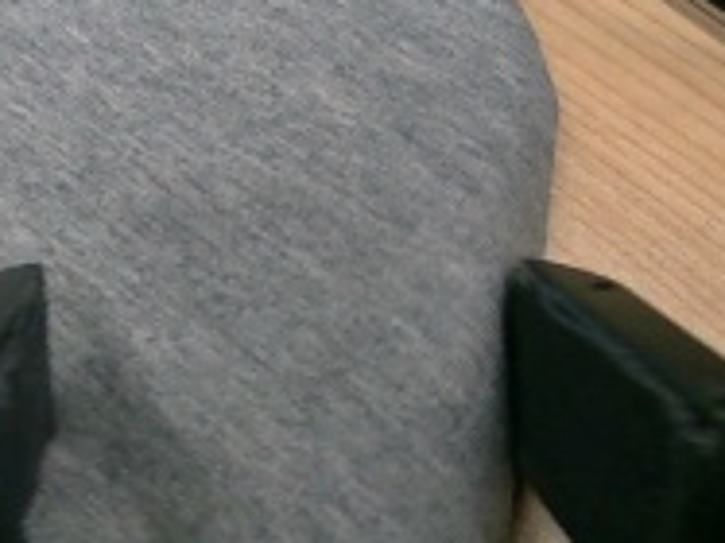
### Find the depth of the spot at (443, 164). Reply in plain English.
Approximately 105 mm.

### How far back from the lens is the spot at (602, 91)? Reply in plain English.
135 mm from the camera.

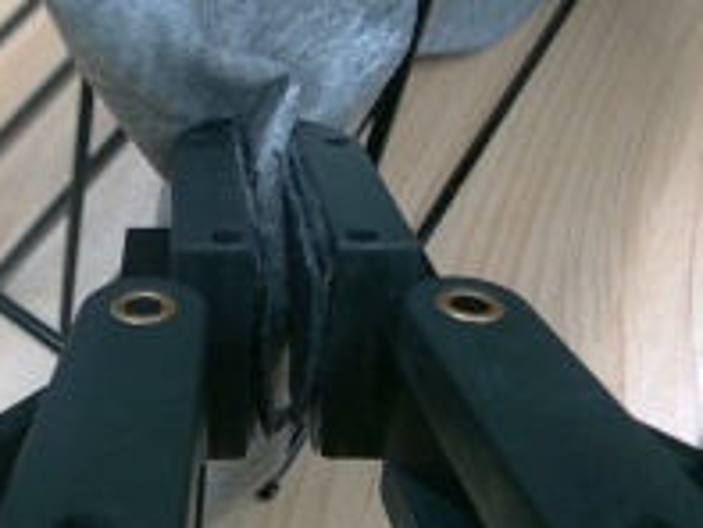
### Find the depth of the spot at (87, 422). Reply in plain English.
Approximately 59 mm.

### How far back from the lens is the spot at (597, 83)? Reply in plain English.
249 mm from the camera.

